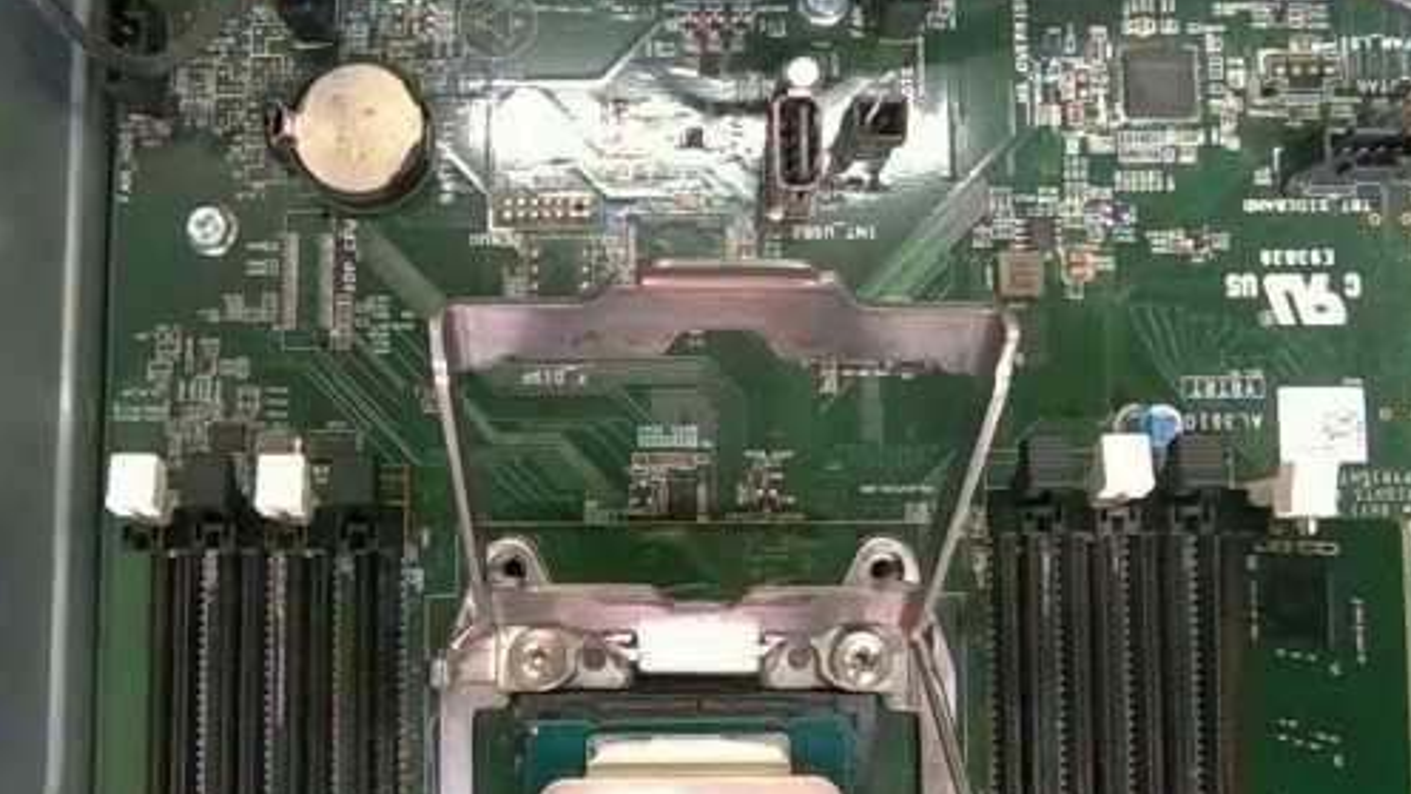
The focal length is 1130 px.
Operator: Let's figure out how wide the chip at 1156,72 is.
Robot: 1.1 centimetres.
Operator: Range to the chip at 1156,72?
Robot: 17.3 centimetres.
